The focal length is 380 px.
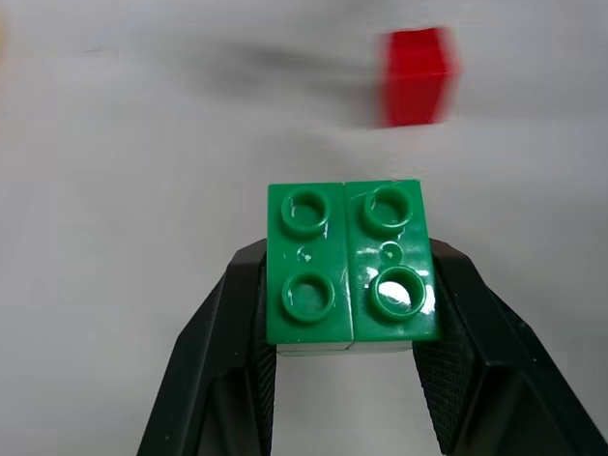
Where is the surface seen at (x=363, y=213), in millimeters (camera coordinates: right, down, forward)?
(12, -3, 75)

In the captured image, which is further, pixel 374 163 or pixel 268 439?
pixel 374 163

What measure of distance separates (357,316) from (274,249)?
0.020 metres

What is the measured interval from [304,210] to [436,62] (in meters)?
0.134

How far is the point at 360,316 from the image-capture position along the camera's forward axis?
70 millimetres

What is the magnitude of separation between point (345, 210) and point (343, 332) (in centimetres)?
2.4

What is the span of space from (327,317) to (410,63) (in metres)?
0.147

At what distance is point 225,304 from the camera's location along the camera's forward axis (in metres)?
0.070

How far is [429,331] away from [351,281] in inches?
0.67

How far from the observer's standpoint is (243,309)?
0.226ft

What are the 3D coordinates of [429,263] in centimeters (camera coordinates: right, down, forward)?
(2.5, 0.7, 7.5)

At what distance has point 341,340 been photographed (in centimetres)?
6.9

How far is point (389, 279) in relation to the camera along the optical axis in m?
0.073

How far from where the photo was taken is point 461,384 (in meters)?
0.063

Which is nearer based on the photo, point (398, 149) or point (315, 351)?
point (315, 351)

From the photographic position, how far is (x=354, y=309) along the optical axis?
71 millimetres

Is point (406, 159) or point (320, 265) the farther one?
point (406, 159)

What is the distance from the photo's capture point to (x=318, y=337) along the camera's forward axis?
2.71 inches

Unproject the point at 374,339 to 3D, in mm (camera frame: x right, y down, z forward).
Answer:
(13, 20, 69)

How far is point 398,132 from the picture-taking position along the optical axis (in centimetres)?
20.4
